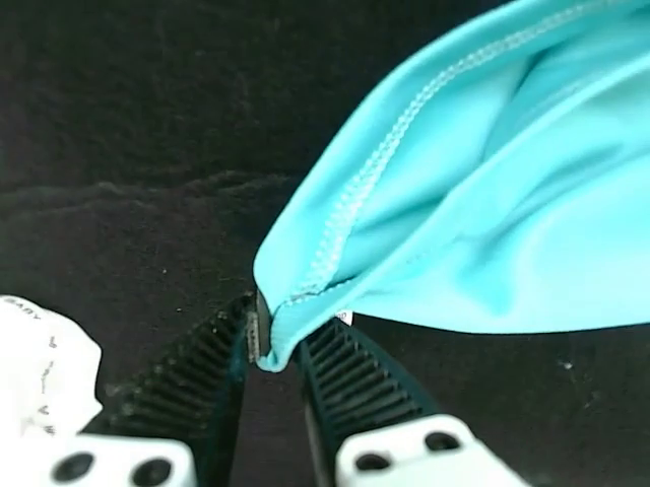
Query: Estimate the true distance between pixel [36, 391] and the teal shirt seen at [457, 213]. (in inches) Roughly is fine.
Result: The distance is about 7 inches.
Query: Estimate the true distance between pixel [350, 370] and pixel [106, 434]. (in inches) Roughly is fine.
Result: The distance is about 2 inches.
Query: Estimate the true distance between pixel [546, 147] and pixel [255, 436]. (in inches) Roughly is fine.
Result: The distance is about 6 inches.
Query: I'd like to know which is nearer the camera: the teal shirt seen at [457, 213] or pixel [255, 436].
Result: It's the teal shirt seen at [457, 213].
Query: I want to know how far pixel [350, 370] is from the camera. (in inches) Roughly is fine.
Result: Pixel [350, 370] sits about 4 inches away.
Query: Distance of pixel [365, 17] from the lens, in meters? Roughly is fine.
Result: That's 0.14 meters.
